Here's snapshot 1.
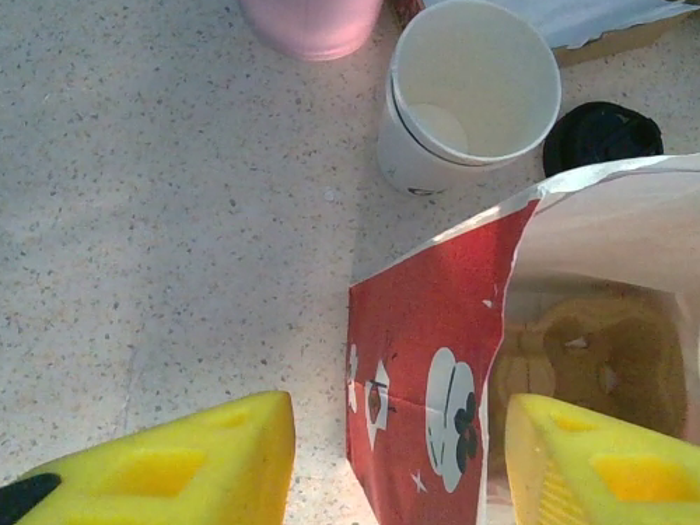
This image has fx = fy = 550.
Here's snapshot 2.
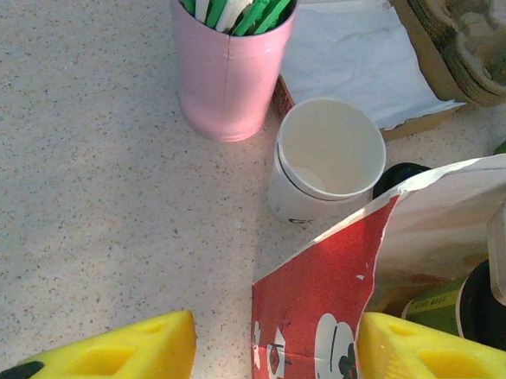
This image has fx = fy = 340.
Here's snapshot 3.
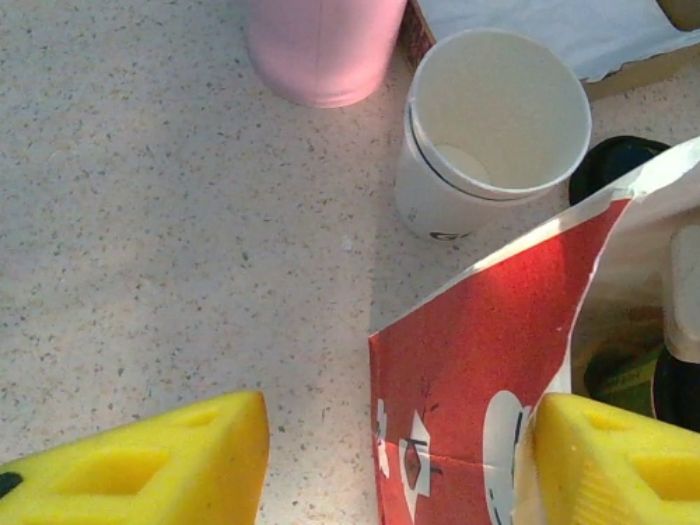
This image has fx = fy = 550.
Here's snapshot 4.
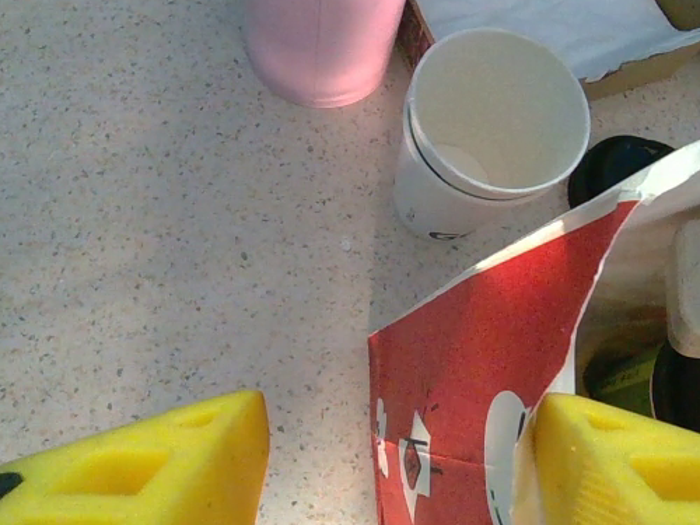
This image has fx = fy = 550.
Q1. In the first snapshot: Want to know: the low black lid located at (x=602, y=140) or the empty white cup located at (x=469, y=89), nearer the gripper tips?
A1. Looks like the empty white cup.

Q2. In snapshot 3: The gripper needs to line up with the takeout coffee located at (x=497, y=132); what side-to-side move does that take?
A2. That's 6 cm right.

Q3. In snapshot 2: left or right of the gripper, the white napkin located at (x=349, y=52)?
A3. Right, as far as I can tell.

